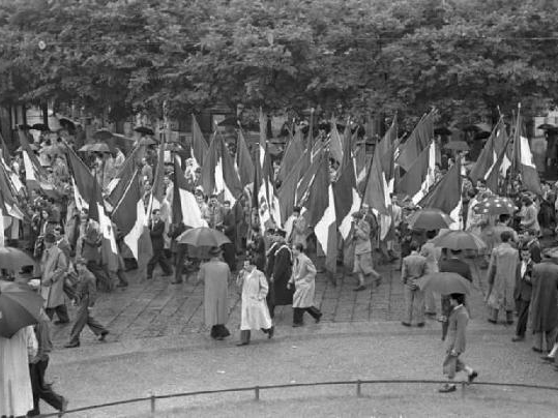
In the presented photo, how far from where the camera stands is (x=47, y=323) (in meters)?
11.7

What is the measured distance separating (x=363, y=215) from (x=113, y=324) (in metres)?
5.30

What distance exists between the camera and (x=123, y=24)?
33.6 metres

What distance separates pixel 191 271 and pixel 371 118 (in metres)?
14.5

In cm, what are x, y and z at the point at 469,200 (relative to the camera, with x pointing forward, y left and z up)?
(2100, -427, 20)

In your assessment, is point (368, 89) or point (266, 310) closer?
point (266, 310)

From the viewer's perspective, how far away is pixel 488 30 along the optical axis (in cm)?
3009

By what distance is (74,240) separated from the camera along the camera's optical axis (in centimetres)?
1767

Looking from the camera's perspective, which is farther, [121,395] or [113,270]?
[113,270]

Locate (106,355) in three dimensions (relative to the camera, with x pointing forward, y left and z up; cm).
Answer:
(1400, 259, -220)

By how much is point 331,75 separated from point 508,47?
5.82m

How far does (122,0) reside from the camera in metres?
33.4

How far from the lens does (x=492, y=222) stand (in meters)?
18.4

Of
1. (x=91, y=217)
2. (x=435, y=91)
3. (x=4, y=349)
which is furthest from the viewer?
(x=435, y=91)

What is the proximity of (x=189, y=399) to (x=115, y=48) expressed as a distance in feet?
76.3

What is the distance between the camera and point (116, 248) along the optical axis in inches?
682

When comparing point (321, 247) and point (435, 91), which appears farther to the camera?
point (435, 91)

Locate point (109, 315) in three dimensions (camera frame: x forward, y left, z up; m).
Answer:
(16.29, 2.96, -1.85)

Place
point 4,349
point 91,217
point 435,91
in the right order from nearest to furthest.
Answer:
point 4,349 → point 91,217 → point 435,91

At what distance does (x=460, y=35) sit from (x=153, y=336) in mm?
18547

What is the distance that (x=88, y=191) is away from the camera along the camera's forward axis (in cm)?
1802

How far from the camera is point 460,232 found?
14.9 meters

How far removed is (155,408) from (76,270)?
3961mm
